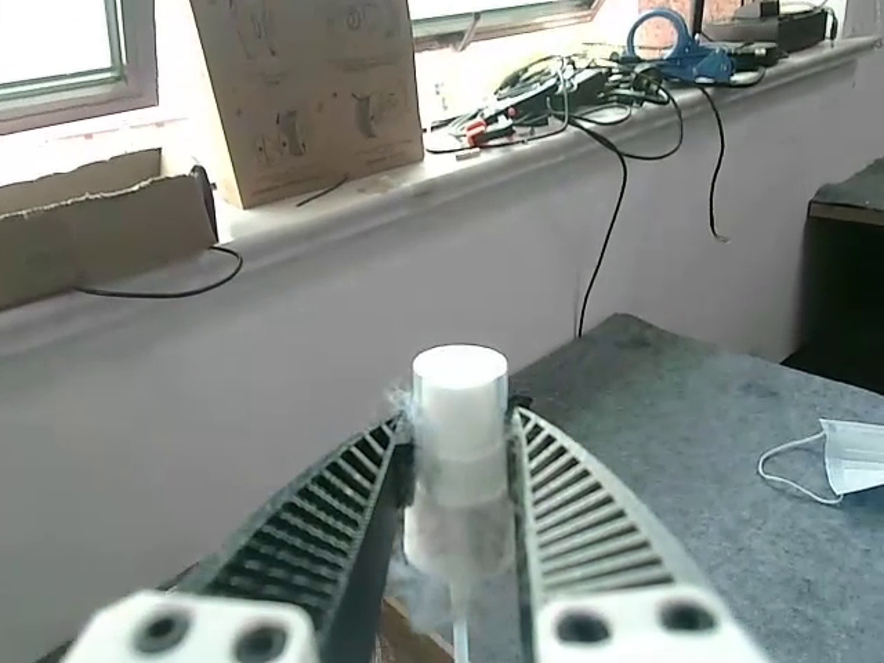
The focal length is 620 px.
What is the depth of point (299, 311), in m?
0.528
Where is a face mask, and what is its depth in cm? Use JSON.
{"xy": [854, 445], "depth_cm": 53.8}
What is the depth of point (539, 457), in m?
0.113
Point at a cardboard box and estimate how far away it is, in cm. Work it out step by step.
Pixel: (311, 76)
Edge pixels: (203, 105), (416, 93)
Size in the image = sqrt((416 - 203)^2 + (105 - 93)^2) = 213 px
True size ≈ 19.1 cm
Distance = focal length * true size / size in the image = 620 * 19.1 / 213 = 55.6 cm
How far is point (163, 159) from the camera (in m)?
0.472
